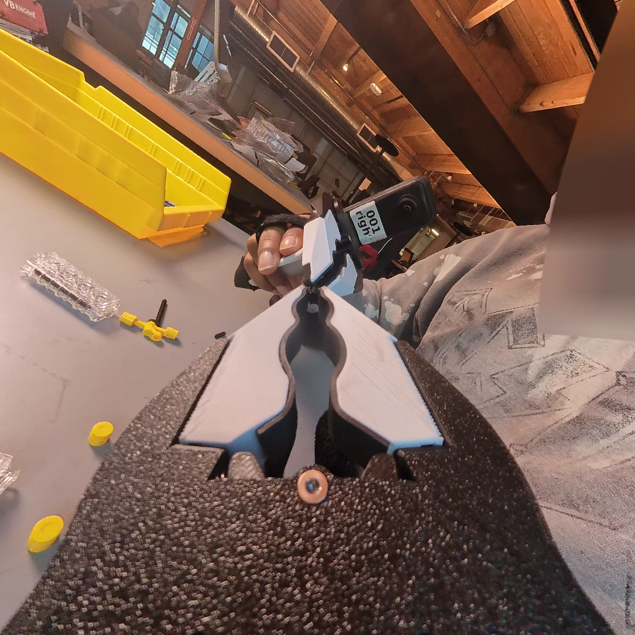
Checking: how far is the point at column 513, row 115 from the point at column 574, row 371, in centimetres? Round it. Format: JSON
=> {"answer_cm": 475}
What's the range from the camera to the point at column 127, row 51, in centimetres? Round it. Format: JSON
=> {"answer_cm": 69}
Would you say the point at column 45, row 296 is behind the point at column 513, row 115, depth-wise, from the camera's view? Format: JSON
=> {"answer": false}
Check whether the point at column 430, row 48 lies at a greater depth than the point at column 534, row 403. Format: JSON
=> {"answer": true}
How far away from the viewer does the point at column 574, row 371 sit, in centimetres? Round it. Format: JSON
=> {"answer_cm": 22}
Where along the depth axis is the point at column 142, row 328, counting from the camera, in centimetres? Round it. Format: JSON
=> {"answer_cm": 24}
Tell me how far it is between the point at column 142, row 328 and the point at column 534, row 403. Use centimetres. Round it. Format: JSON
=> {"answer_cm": 34}
